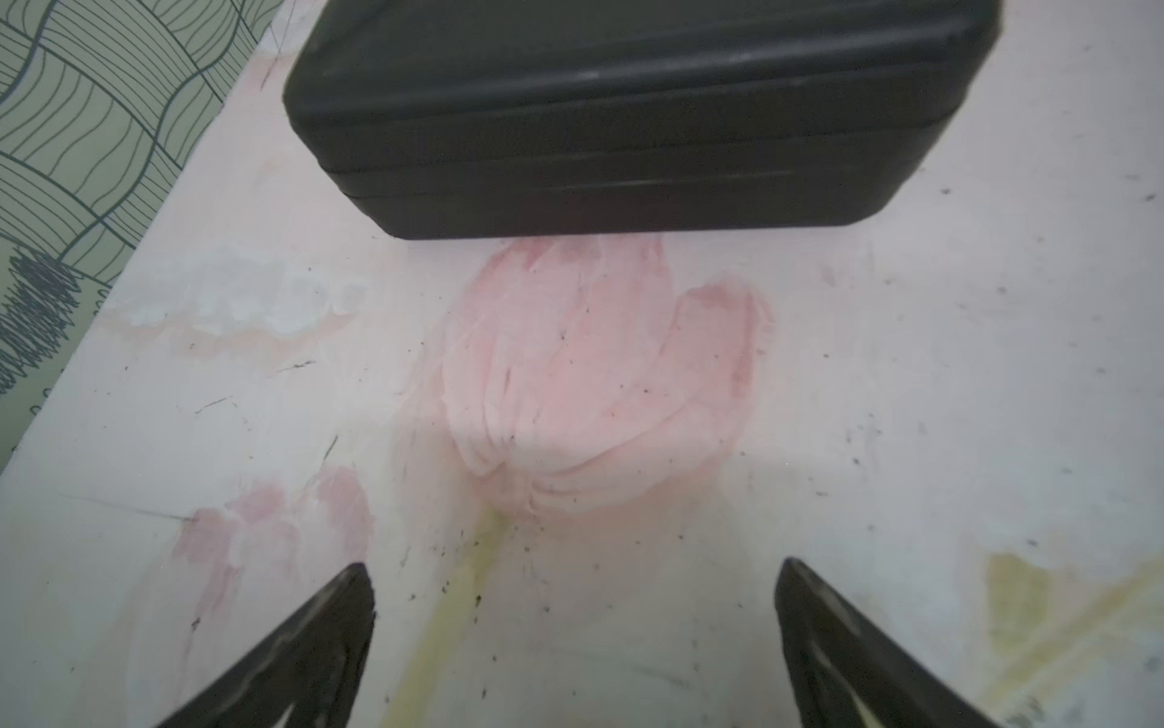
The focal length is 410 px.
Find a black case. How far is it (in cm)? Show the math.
Position in the image: (487, 117)
Edges: (290, 119), (948, 119)
Span in the image = 948 - 290 = 658 px
True span ≈ 17.5 cm
Depth = focal length × true span / span in the image = 410 × 17.5 / 658 = 10.9 cm
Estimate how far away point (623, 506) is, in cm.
12.0
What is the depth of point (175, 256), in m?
0.204
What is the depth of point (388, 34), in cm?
11.7
